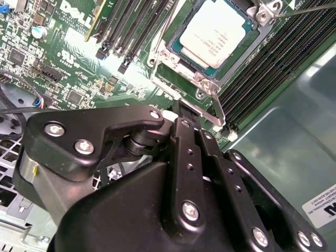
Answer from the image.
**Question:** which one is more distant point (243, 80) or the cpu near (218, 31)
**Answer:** Point (243, 80) is further.

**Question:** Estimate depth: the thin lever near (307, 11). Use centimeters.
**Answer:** I'd say 14.1 cm.

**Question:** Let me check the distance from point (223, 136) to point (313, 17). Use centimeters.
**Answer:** Around 13.2 cm.

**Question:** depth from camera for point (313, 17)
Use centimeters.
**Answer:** Looks like 16.7 cm.

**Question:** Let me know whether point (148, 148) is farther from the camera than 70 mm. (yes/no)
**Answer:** yes

